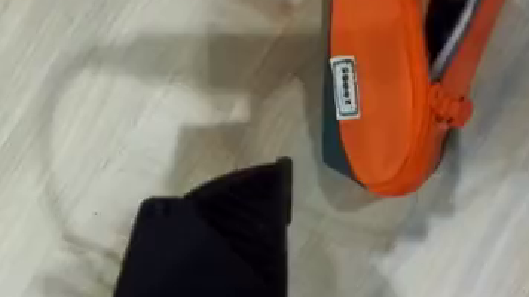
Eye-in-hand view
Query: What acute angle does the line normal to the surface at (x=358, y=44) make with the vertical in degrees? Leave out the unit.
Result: 62
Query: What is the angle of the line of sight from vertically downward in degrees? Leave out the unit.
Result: 6
